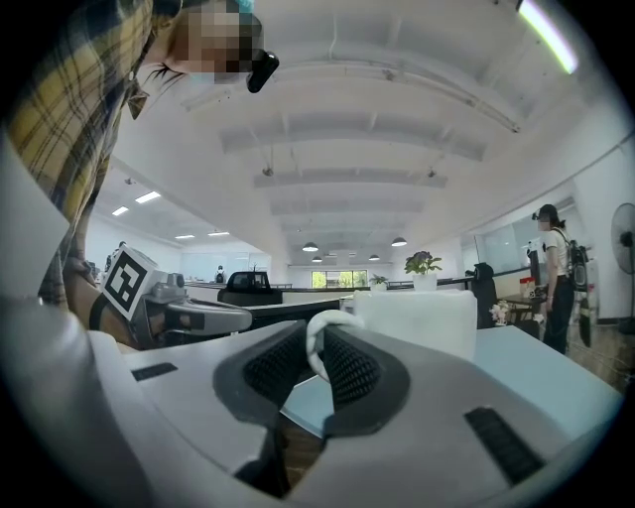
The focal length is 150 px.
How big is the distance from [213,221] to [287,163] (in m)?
2.105

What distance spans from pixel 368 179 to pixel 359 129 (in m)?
1.464

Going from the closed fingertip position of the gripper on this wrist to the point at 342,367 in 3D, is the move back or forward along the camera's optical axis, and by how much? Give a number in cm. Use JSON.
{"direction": "back", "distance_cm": 2.8}

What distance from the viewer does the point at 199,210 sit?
242.3 cm

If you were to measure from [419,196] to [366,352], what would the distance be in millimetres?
5330

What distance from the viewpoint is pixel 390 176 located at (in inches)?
137.32

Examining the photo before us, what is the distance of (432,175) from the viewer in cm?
219.6

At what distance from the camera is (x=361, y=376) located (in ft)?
0.205

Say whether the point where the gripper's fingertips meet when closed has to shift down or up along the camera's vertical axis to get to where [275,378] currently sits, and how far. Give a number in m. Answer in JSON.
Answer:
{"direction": "down", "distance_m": 0.021}

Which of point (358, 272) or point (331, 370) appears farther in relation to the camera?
point (358, 272)

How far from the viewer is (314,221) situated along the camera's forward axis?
5.412 metres

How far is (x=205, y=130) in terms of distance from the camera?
5.857ft

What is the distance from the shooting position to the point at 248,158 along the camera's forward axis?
2.795 m

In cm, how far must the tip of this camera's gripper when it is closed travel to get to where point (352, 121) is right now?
309.6

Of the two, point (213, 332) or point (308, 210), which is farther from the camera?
point (308, 210)

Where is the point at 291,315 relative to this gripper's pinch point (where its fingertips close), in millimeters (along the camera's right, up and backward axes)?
(-69, -122, -276)

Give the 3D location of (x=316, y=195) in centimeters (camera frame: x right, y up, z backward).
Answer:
(-9.2, 161.1, -426.9)

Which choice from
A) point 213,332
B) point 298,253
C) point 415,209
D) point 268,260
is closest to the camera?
point 213,332

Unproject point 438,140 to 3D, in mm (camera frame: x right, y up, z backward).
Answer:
(2363, 2187, -2088)

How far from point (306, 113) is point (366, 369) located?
3029 millimetres

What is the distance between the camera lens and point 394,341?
70 millimetres

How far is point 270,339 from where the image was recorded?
0.241 ft

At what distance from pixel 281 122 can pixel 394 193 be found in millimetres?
3536

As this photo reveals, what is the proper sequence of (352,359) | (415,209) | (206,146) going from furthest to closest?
(415,209) → (206,146) → (352,359)

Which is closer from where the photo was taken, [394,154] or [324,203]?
[394,154]

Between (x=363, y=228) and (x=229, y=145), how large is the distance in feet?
16.709

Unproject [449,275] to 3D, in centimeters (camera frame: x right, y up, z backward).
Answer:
(395.9, -75.9, -364.3)
